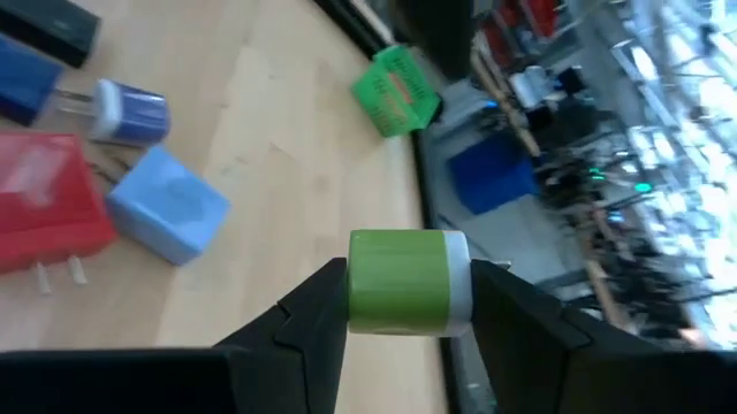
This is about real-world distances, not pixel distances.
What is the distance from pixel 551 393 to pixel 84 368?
0.218ft

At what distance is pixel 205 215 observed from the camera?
0.711 feet

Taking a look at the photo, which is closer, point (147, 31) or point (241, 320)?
point (241, 320)

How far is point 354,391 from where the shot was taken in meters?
0.291

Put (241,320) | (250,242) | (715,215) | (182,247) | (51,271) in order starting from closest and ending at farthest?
(51,271) < (182,247) < (241,320) < (250,242) < (715,215)

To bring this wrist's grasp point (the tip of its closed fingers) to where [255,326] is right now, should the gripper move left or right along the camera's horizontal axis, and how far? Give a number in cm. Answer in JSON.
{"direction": "left", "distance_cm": 3.1}

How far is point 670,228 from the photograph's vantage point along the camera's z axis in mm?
3997

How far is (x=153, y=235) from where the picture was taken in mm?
199

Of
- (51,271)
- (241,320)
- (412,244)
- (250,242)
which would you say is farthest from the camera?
(250,242)

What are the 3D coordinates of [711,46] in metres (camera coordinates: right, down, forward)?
(3.518, -1.689, 3.824)

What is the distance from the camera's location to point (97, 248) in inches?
6.94

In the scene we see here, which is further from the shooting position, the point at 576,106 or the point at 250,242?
the point at 576,106

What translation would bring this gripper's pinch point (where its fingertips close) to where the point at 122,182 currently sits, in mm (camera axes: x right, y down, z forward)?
(-136, -32, 77)

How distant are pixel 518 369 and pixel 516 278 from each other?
2.2 cm

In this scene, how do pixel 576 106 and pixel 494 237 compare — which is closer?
pixel 494 237

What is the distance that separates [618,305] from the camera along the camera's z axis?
8.248 feet

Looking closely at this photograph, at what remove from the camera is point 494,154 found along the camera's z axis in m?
3.232

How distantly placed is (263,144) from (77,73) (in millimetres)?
134

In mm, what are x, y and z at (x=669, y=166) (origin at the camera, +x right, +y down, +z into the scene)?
(3253, -474, 4014)

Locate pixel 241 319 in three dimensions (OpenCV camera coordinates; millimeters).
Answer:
(-83, 71, 239)

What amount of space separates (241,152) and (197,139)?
0.037m

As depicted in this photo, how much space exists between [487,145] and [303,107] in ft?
10.297

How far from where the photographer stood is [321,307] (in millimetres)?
73

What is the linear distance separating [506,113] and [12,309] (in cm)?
279.9

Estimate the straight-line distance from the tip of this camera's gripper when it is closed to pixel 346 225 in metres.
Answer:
0.265

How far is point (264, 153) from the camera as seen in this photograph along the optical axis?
12.59 inches

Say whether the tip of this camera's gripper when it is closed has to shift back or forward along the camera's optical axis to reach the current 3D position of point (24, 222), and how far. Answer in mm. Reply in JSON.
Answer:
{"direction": "forward", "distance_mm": 40}
